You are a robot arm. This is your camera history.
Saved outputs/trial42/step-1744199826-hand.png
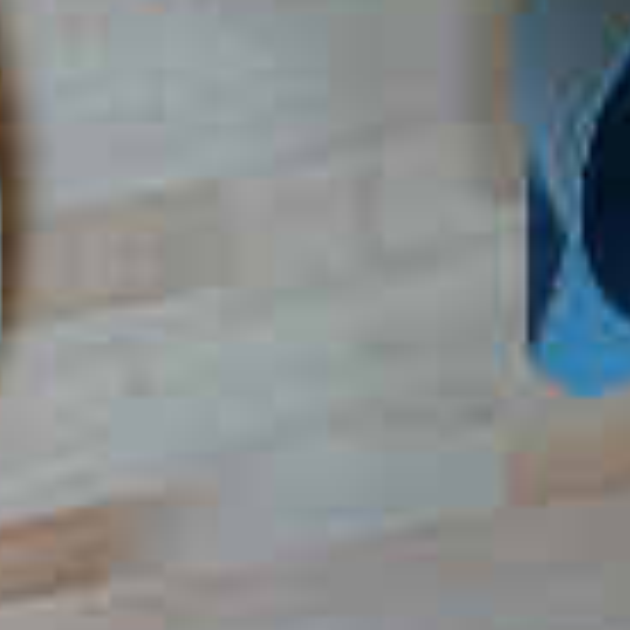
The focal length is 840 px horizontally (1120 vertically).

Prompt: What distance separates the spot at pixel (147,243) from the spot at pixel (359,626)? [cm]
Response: Close to 17.2 centimetres.

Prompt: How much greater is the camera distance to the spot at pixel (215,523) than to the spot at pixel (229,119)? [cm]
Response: The spot at pixel (215,523) is 5.5 centimetres farther back.

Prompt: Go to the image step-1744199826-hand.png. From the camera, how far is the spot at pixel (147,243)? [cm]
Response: 34.5 centimetres.

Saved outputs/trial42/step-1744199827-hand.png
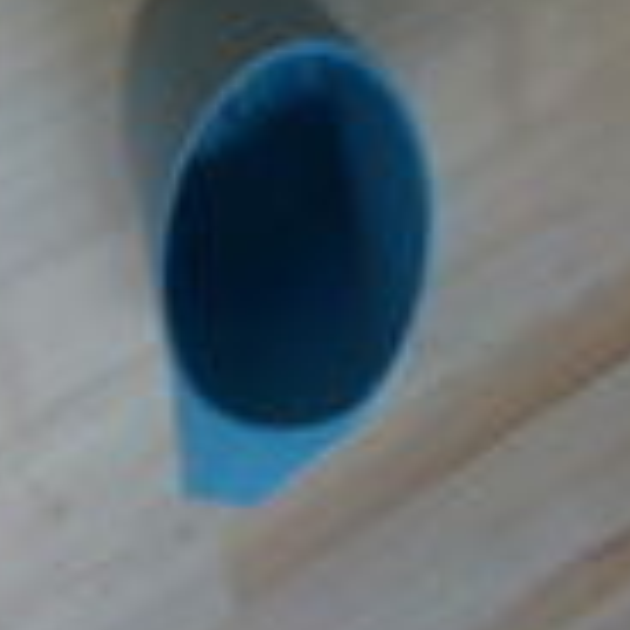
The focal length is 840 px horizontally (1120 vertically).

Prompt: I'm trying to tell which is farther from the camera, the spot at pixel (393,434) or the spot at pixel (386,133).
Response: The spot at pixel (393,434) is farther.

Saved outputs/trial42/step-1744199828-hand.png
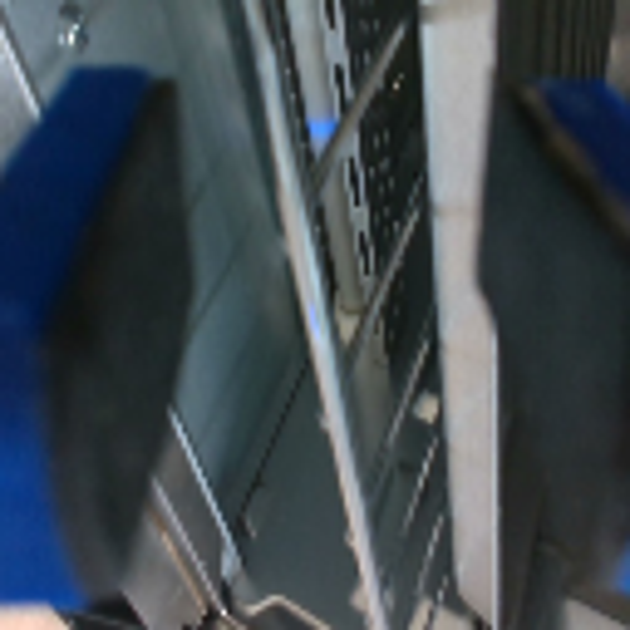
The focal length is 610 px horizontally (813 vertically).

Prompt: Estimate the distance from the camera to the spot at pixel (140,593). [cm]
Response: Looks like 17.9 centimetres.

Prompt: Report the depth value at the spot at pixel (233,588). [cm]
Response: Approximately 20.9 centimetres.

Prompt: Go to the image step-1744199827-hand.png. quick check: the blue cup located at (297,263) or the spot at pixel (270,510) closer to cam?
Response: The blue cup located at (297,263) is nearer the lens.

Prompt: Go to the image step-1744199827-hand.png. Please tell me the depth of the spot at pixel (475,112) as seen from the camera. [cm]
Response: Somewhere near 33.6 centimetres.

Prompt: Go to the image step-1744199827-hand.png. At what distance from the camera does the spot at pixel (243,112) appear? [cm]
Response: It's about 31.1 centimetres away.

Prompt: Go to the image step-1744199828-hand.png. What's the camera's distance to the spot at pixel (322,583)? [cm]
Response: Around 20.3 centimetres.

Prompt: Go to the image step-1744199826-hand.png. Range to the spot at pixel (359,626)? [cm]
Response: It's roughly 40.5 centimetres from the lens.

